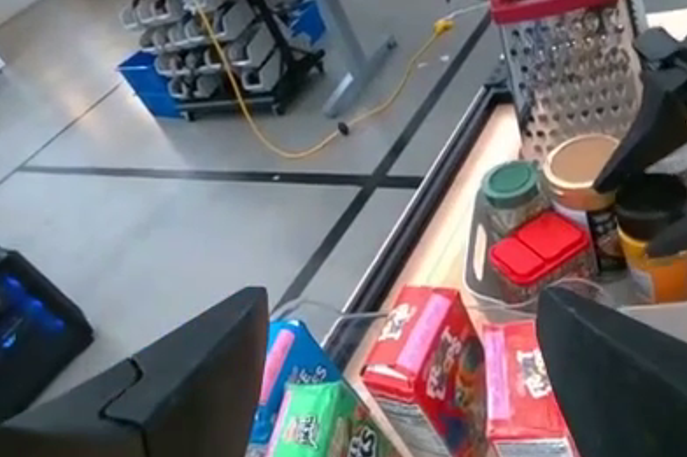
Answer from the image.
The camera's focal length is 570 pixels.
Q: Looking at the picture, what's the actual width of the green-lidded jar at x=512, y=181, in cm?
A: 4 cm
